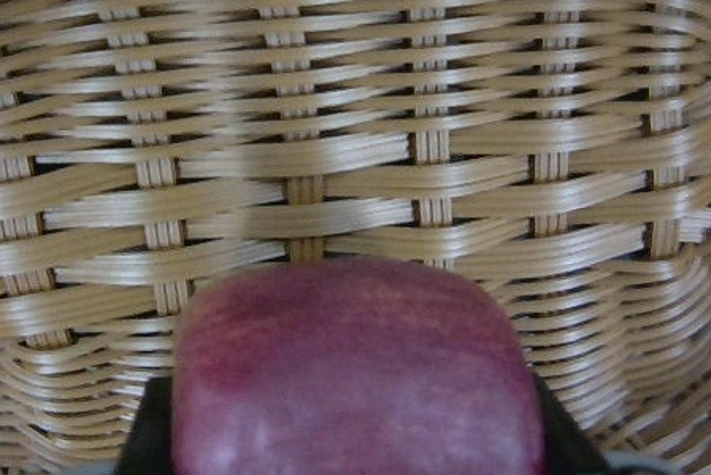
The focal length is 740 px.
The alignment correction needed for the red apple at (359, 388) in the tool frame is 0.00 meters to the right and 0.02 meters up.
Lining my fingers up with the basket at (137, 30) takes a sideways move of 0.04 meters to the left.
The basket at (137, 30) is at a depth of 0.15 meters.
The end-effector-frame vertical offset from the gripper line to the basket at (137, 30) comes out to 0.08 meters up.
